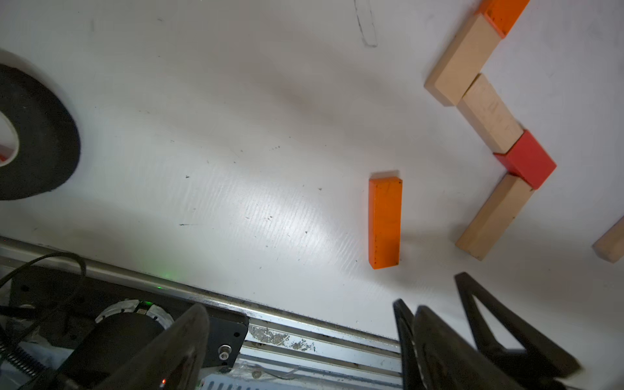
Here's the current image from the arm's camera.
The depth of the orange leg block at column 384, row 188 is 20.2 cm.
For the orange leg block at column 384, row 188, the width is 3.2 cm.
The Euclidean distance from the red block at column 527, row 160 to the orange leg block at column 384, row 188 measures 14.8 cm.
Along its longest axis, the orange leg block at column 384, row 188 measures 8.8 cm.
